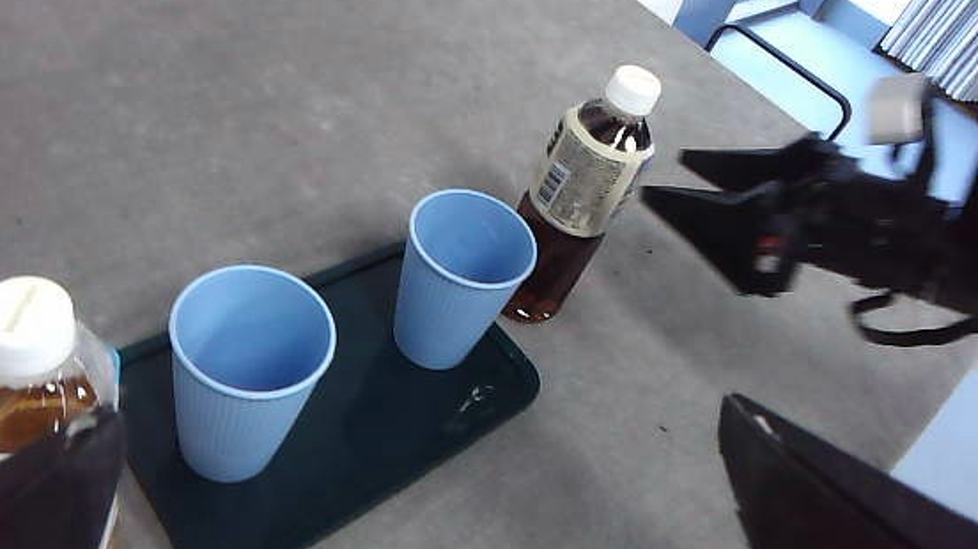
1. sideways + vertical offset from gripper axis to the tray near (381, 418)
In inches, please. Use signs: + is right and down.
-1.1, 9.0
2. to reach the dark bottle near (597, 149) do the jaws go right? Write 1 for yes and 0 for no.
1
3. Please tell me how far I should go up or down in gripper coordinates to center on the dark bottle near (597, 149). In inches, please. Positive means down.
2.4
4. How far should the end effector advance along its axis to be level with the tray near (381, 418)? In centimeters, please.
34.5
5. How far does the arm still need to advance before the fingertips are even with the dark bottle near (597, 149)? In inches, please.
15.5
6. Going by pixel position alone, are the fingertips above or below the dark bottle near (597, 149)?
below
